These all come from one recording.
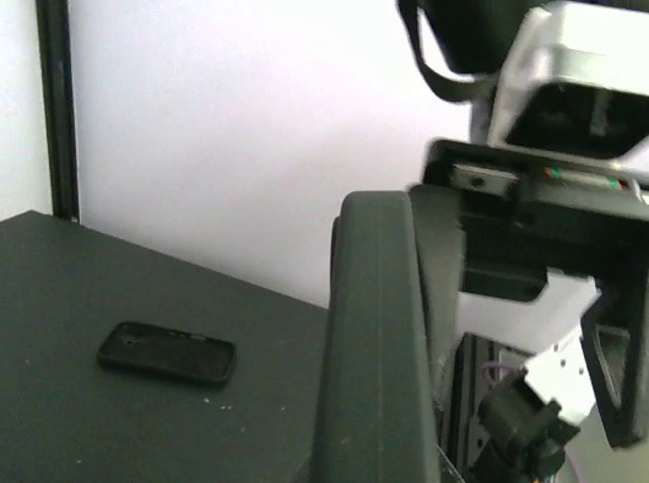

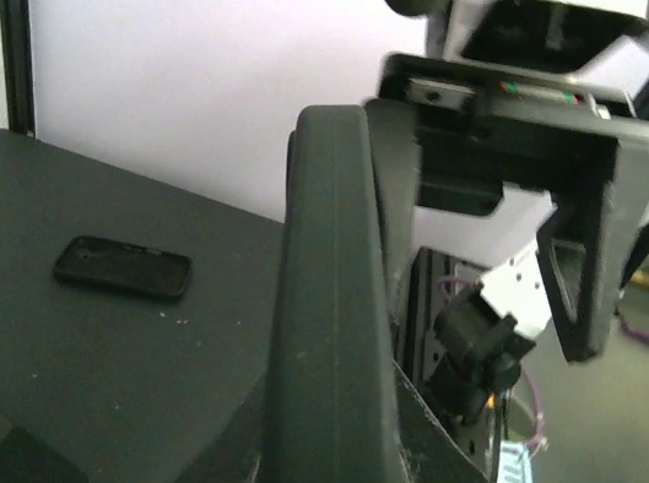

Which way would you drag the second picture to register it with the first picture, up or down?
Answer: down
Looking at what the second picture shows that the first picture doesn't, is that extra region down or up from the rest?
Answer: down
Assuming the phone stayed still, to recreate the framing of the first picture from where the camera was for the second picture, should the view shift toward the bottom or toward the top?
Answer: toward the top
